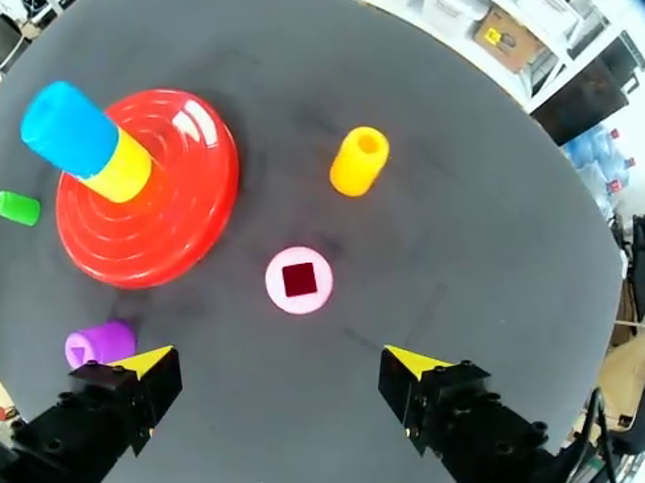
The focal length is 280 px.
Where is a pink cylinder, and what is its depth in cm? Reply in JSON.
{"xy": [299, 279], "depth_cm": 15.0}
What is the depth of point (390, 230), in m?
0.203
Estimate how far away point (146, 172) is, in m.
0.179
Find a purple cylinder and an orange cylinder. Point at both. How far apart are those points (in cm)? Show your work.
Purple cylinder: at (102, 342), depth: about 15.5 cm
Orange cylinder: at (357, 161), depth: about 16.0 cm
Difference in the image plane: about 20.7 cm
Depth difference = 16.0 - 15.5 = 0.5 cm
Distance = sqrt(difference in the image plane^2 + depth difference^2) = sqrt(20.7^2 + 0.5^2) = 20.7 cm
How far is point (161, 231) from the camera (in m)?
0.180
